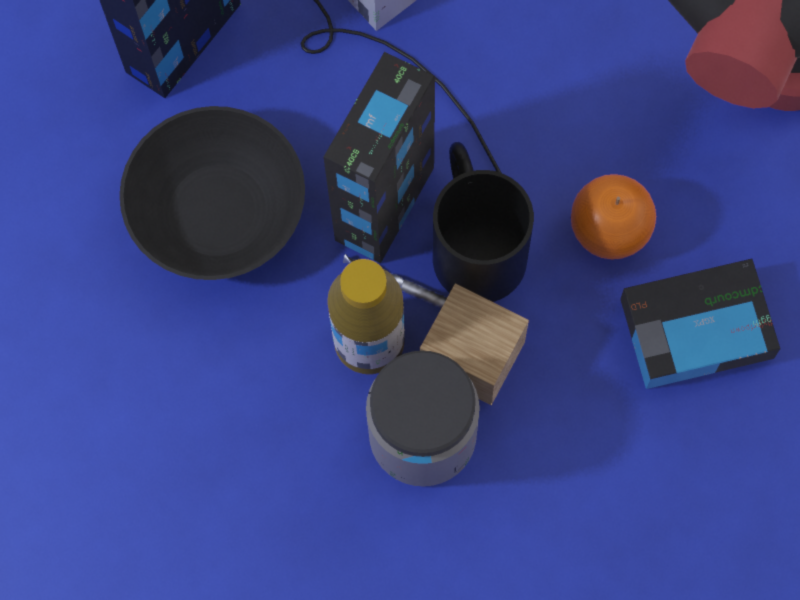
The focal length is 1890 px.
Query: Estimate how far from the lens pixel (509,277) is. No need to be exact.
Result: About 4 feet
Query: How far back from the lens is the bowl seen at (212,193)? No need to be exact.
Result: About 5 feet
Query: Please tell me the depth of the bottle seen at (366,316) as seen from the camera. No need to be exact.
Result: About 4 feet
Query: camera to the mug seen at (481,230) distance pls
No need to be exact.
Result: About 5 feet
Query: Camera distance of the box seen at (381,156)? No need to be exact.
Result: About 4 feet
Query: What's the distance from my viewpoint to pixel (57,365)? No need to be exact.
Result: About 4 feet
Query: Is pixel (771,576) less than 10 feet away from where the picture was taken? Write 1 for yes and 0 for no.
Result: 1
